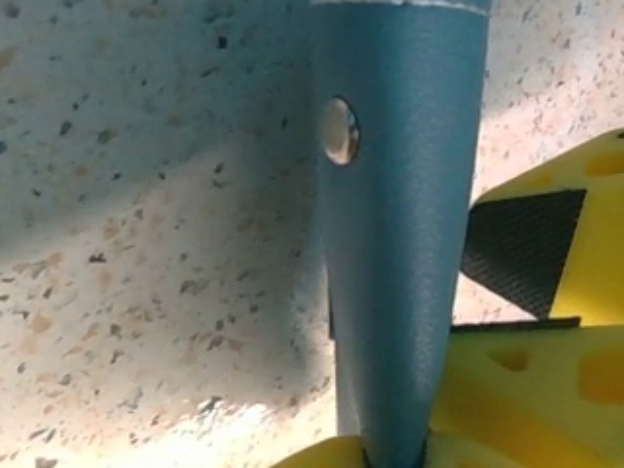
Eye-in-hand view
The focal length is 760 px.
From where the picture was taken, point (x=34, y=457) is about 5 inches away.
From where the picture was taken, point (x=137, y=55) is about 5 inches away.
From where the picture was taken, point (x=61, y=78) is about 4 inches away.
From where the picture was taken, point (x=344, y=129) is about 3 inches away.
